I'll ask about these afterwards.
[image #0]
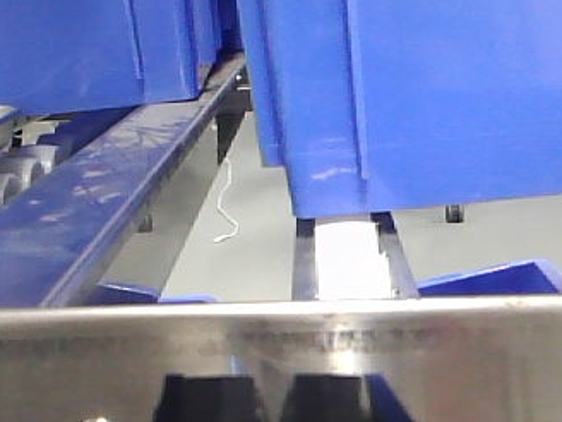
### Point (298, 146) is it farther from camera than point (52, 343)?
yes

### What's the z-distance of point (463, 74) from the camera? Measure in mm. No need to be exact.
278 millimetres

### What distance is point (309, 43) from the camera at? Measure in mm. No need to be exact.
280 millimetres

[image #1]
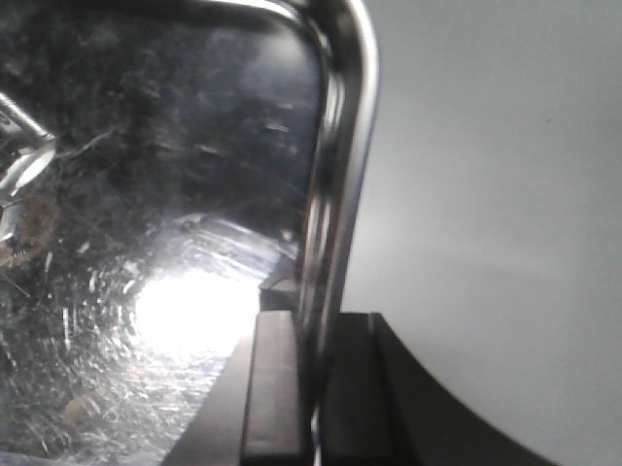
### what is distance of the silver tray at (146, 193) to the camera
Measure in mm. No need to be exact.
152 millimetres

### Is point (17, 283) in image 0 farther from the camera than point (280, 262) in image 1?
yes

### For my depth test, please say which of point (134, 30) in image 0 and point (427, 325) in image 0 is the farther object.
point (134, 30) in image 0

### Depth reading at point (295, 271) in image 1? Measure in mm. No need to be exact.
138 millimetres

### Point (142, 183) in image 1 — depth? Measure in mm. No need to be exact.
152 millimetres

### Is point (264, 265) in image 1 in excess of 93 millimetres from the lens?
yes

